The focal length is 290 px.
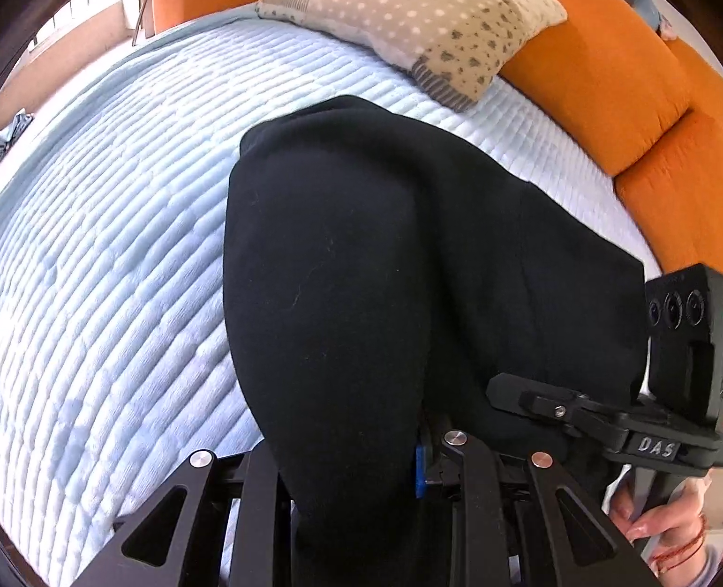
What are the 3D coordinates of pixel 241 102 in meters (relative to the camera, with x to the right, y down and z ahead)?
(-0.131, -0.209, 0.239)

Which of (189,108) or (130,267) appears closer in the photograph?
(130,267)

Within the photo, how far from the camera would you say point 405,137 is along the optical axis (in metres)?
0.142

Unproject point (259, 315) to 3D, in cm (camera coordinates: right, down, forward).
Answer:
(-3.4, 0.7, 9.2)

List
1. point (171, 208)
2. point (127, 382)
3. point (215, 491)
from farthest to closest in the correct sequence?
1. point (171, 208)
2. point (127, 382)
3. point (215, 491)

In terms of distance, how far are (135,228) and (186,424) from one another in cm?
15.6

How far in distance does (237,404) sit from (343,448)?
0.116 m

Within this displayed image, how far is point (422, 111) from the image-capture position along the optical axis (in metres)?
0.303

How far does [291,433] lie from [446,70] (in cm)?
43.9

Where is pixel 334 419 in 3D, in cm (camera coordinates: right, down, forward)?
(-0.8, 3.5, 7.4)

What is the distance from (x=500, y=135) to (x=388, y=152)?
30.4cm

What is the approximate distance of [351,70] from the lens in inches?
11.93

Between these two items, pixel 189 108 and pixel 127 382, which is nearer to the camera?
pixel 127 382

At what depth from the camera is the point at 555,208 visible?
166 millimetres

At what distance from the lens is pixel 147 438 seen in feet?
0.435

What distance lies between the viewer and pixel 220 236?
0.189 m

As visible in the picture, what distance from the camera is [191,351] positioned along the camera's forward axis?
16.1 centimetres

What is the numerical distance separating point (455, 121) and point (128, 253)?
0.390 metres

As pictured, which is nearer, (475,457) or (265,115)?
(475,457)

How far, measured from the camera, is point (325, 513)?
0.061 meters

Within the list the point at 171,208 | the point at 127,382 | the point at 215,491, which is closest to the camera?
the point at 215,491

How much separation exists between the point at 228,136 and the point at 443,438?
0.285 meters

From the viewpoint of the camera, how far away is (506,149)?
32.5cm
